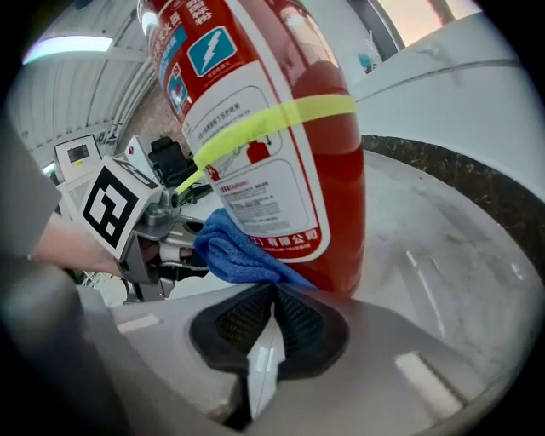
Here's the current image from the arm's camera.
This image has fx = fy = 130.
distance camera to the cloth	92mm
